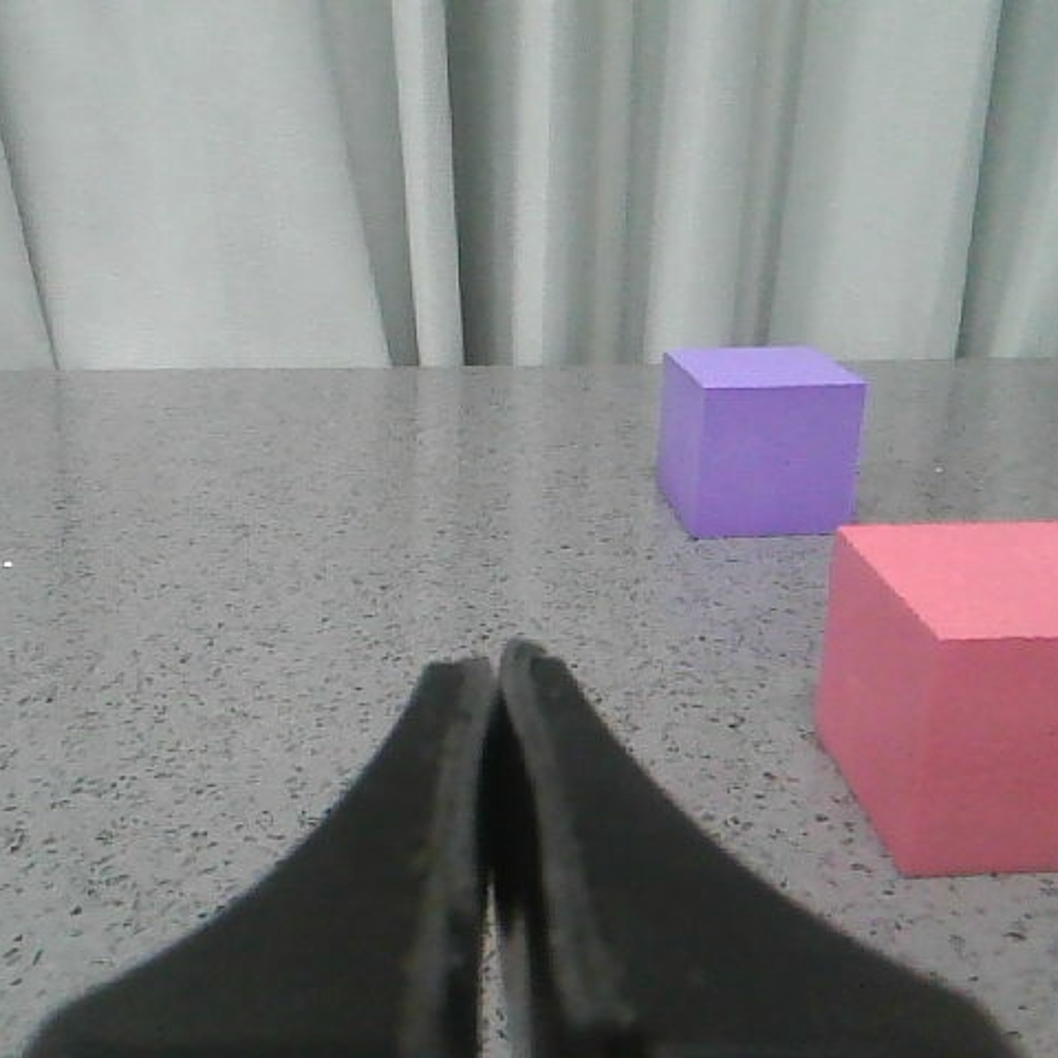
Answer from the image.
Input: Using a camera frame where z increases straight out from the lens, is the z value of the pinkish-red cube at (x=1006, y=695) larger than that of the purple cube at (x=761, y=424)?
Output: no
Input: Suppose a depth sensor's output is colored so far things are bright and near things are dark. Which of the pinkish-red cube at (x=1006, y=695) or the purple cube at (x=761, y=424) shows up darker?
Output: the pinkish-red cube
